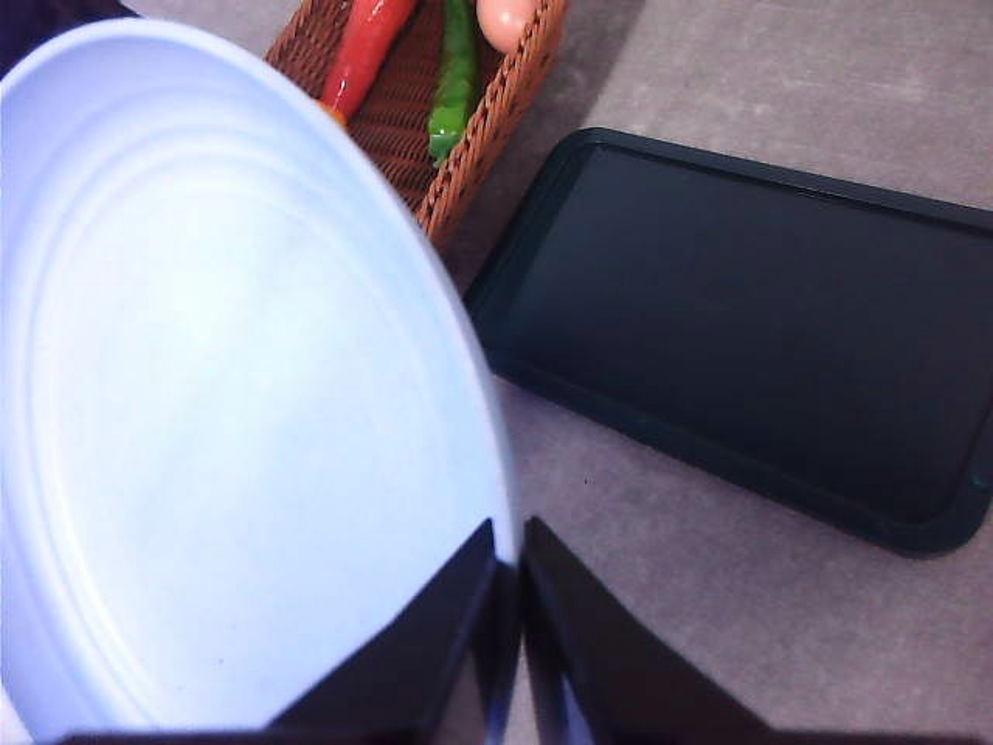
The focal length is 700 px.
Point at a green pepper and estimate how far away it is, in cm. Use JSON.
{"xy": [456, 92], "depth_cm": 42.8}
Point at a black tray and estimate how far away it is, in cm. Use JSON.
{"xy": [773, 325], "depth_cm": 33.8}
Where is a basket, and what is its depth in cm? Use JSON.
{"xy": [388, 128], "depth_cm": 48.3}
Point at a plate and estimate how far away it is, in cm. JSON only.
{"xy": [253, 430], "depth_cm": 17.9}
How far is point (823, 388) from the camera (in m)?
0.317
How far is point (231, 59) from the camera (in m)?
0.136
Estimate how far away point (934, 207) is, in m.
0.333
